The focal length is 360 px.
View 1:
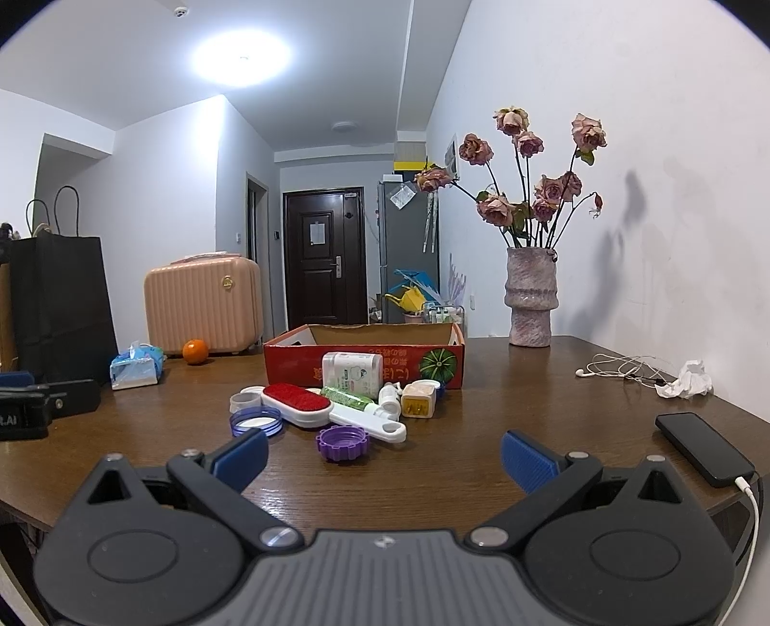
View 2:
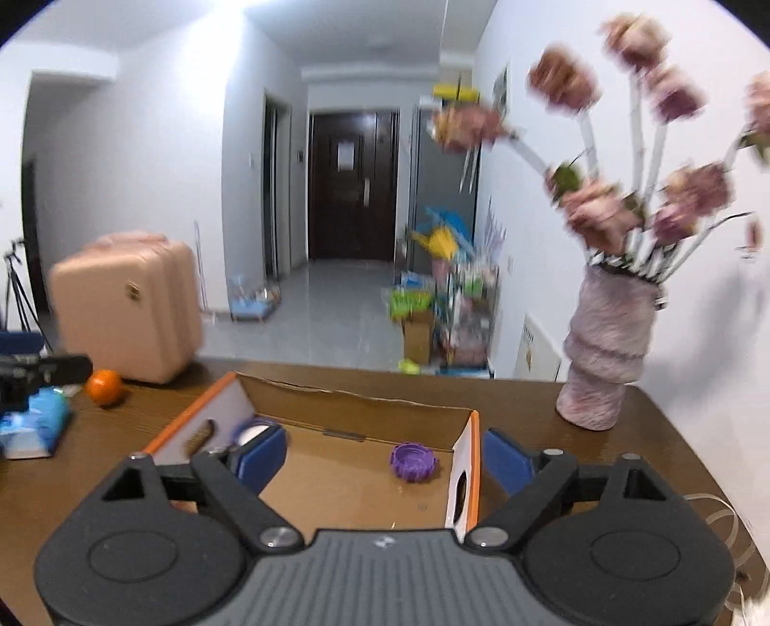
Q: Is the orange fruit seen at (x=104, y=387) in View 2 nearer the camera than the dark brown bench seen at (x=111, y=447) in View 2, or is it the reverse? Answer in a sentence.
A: Of the orange fruit seen at (x=104, y=387) in View 2 and the dark brown bench seen at (x=111, y=447) in View 2, nearest the camera position is the dark brown bench.
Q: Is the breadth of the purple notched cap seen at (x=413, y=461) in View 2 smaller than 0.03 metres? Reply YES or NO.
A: NO
